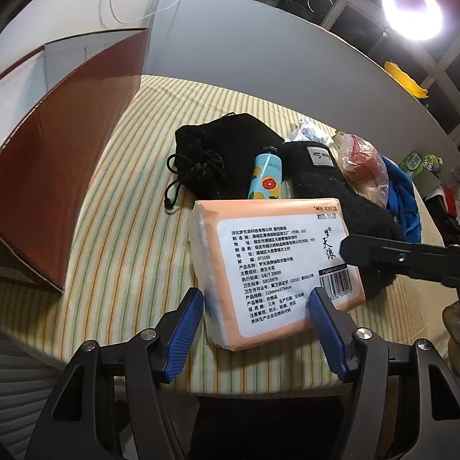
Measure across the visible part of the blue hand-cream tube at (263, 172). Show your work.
Physical size ~ 2.5 cm
Edge pixels: (253, 172), (282, 174)
Size in pixels = sqrt((282 - 253)**2 + (174 - 172)**2) = 29 px
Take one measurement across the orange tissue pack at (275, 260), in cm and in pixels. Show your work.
Physical size ~ 7.9 cm
Edge pixels: (263, 200), (290, 335)
Size in pixels = sqrt((290 - 263)**2 + (335 - 200)**2) = 138 px
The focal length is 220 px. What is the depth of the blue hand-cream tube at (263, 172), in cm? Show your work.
Distance from the camera = focal length * physical size / size in pixels = 220 * 2.5 / 29 = 19.0 cm
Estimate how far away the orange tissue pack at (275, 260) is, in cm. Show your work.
Distance from the camera = focal length * physical size / size in pixels = 220 * 7.9 / 138 = 12.6 cm
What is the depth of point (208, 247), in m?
0.108
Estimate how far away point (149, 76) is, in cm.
26.1
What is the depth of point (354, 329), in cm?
7.8
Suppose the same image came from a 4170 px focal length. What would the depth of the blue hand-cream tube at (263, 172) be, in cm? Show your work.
Distance from the camera = focal length * physical size / size in pixels = 4170 * 2.5 / 29 = 359.5 cm
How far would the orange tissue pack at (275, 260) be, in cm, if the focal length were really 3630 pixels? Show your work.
Distance from the camera = focal length * physical size / size in pixels = 3630 * 7.9 / 138 = 207.8 cm
